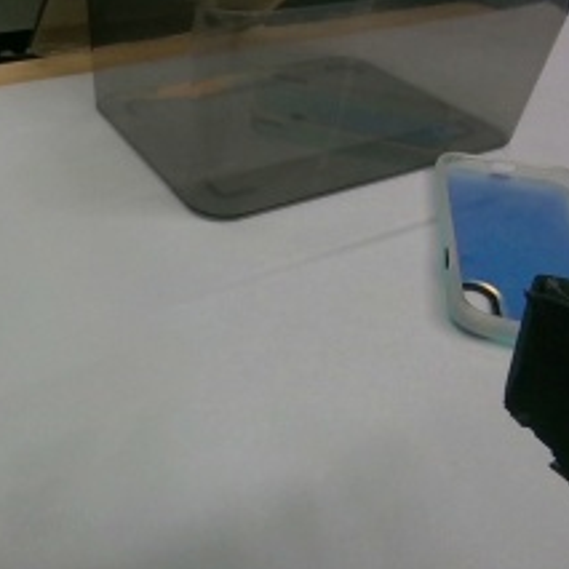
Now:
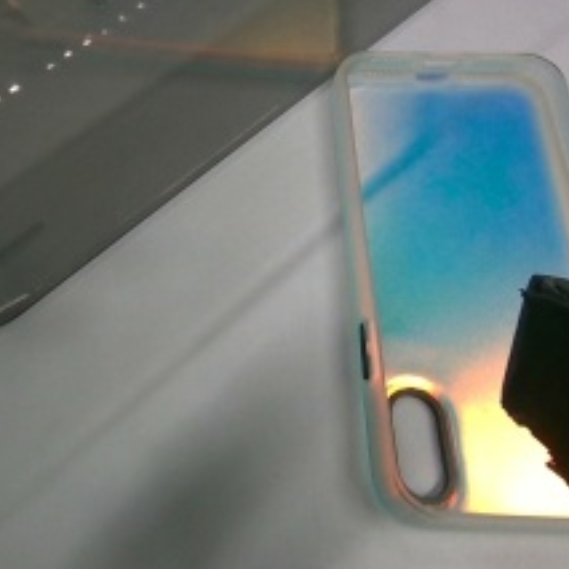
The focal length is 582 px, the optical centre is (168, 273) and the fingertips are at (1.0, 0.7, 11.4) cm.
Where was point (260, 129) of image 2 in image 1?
[386, 176]
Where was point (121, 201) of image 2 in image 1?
[301, 189]
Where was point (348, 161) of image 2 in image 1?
[442, 198]
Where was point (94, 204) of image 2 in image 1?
[285, 187]
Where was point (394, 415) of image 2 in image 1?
[465, 293]
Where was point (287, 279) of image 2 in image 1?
[399, 233]
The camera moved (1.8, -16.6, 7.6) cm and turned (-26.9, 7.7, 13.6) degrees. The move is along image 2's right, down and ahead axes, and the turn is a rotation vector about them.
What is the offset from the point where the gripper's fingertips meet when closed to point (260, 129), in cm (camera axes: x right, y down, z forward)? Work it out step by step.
Match in image 1: (386, 176)
Lens distortion: small
With the camera's turn undone = (386, 176) rotated by (26.9, -7.7, -13.6) degrees = (270, -196)
Parallax in y = -196 − 129 = -325 px
Pixels from centre = -196 − 273 = -469 px
Depth = (focal length × move down − pixels from centre × move ahead) / parallax = (582 × (-16.6) − (-469) × 7.6) / (-325) = (-9661.2 − (-3564.4)) / (-325) = -6096.8 / (-325) = 18.8 cm
Right of the camera = (x − centre x) × depth / focal length = (260 − 168) × 18.8 / 582 = 3.0 cm
Down from the camera = (y − centre y) × depth / focal length = (129 − 273) × 18.8 / 582 = -4.7 cm
Offset = (right, down, depth) − fingertips = (3.0, -4.7, 18.8) − (1.0, 0.7, 11.4) = (2.0, -5.4, 7.4) cm
Would the fingertips close on that exact spot? no
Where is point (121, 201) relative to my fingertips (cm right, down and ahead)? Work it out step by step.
Match in image 1: (301, 189)
Lens distortion: small
With the camera's turn undone = (301, 189) rotated by (26.9, -7.7, -13.6) degrees = (175, -156)
Parallax in y = -156 − 201 = -357 px
Pixels from centre = -156 − 273 = -429 px
Depth = (focal length × move down − pixels from centre × move ahead) / parallax = (582 × (-16.6) − (-429) × 7.6) / (-357) = (-9661.2 − (-3260.4)) / (-357) = -6400.8 / (-357) = 17.9 cm
Right of the camera = (x − centre x) × depth / focal length = (121 − 168) × 17.9 / 582 = -1.4 cm
Down from the camera = (y − centre y) × depth / focal length = (201 − 273) × 17.9 / 582 = -2.2 cm
Offset = (right, down, depth) − fingertips = (-1.4, -2.2, 17.9) − (1.0, 0.7, 11.4) = (-2.4, -2.9, 6.5) cm
Would the fingertips close on that exact spot? no
